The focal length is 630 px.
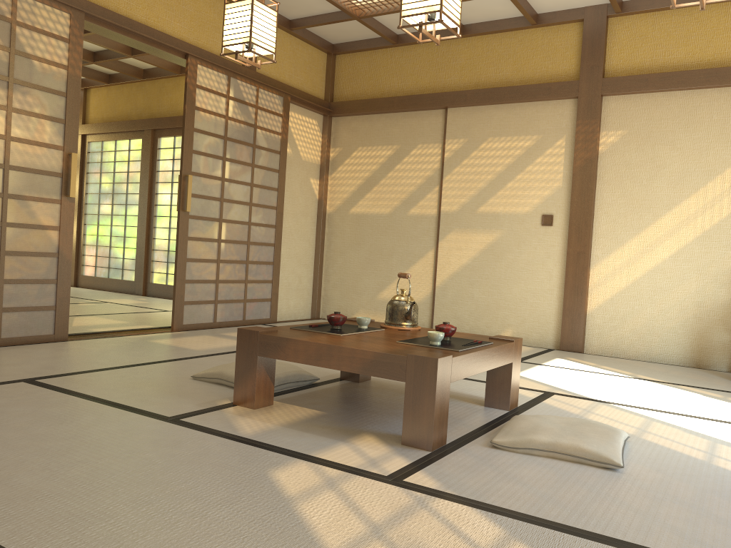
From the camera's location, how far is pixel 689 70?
5.05 meters

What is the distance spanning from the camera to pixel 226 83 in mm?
5525

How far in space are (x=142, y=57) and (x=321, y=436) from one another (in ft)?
21.6

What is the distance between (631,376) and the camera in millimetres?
4382

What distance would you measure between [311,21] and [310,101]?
78 cm

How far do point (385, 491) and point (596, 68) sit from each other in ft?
15.3

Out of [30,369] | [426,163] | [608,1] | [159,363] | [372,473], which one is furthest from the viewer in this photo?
[426,163]

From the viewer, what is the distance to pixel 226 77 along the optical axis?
5.52 metres

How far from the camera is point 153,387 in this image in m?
3.12

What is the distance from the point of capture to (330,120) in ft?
22.7

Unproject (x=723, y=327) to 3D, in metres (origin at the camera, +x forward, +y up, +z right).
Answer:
(4.97, -0.42, 2.81)

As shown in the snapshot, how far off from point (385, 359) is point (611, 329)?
3.58 m

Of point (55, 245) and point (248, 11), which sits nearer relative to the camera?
point (248, 11)

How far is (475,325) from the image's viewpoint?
6058 mm

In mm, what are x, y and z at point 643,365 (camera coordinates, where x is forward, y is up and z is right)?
(4936, -715, 2168)

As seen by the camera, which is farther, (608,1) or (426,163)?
(426,163)

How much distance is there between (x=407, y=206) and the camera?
6.48 metres

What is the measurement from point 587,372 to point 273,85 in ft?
12.7

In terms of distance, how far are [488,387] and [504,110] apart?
11.6 feet

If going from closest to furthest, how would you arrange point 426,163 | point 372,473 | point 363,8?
point 372,473 < point 363,8 < point 426,163

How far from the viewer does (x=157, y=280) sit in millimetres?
8431

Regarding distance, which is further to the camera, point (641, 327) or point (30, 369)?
point (641, 327)

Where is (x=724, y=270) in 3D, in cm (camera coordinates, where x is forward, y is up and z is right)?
(497, 3, 282)
